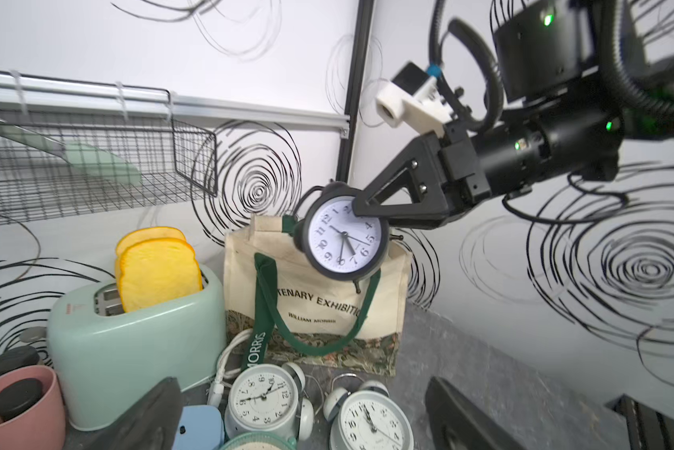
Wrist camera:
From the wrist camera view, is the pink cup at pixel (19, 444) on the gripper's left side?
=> Yes
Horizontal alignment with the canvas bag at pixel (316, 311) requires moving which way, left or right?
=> Right
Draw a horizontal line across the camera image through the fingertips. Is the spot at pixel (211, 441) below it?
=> Yes
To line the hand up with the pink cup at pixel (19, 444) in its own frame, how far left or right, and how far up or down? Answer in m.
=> Left by 0.322 m; down by 0.244 m
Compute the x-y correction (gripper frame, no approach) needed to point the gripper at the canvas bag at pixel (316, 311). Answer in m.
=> Right by 0.019 m; down by 0.205 m
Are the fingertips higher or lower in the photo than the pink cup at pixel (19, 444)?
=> Higher
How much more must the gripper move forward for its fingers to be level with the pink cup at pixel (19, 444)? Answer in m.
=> ~0.106 m
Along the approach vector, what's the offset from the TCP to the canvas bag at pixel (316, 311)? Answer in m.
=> ~0.267 m
